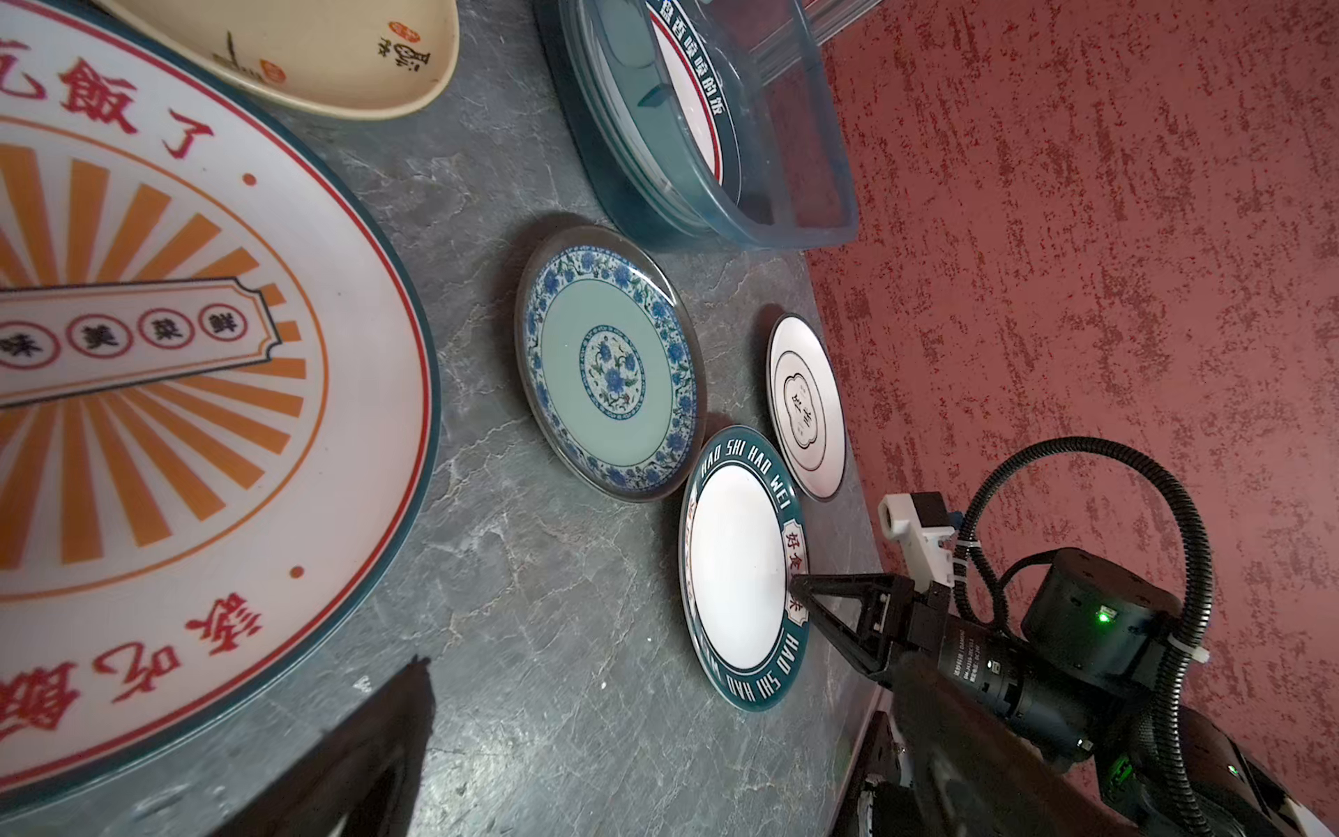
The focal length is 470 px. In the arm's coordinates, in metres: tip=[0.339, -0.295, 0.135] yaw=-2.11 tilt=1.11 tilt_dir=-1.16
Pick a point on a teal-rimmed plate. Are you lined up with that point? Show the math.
Teal-rimmed plate: at (741, 524)
Spot straight below the gripper: (390, 651)
Gap right in the image ≈ 0.239 m
Gap up in the image ≈ 0.067 m
Image right, in the arm's axes = (cos(yaw), sin(yaw)) = (cos(-2.11), sin(-2.11)) = (-0.513, -0.858)
Image up, in the arm's axes = (-sin(yaw), cos(yaw)) = (0.858, -0.513)
Move = gap right × image right + gap up × image up = 0.239 × (-0.513, -0.858) + 0.067 × (0.858, -0.513) = (-0.065, -0.239) m
New position = tip + move = (0.339, -0.295) + (-0.065, -0.239) = (0.274, -0.534) m
Distance to move = √((-0.065)² + (-0.239)²) = 0.248 m
Lined up (within 0.02 m)? 0.248 ≥ 0.02, so no
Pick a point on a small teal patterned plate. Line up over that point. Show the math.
Small teal patterned plate: at (607, 341)
Spot straight below the gripper: (390, 651)
Gap right in the image ≈ 0.091 m
Gap up in the image ≈ 0.152 m
Image right, in the arm's axes = (cos(yaw), sin(yaw)) = (cos(-2.11), sin(-2.11)) = (-0.513, -0.858)
Image up, in the arm's axes = (-sin(yaw), cos(yaw)) = (0.858, -0.513)
Move = gap right × image right + gap up × image up = 0.091 × (-0.513, -0.858) + 0.152 × (0.858, -0.513) = (0.084, -0.156) m
New position = tip + move = (0.339, -0.295) + (0.084, -0.156) = (0.423, -0.451) m
Distance to move = √(0.084² + (-0.156)²) = 0.177 m
Lined up before the move (within 0.02 m)? 0.177 ≥ 0.02, so no
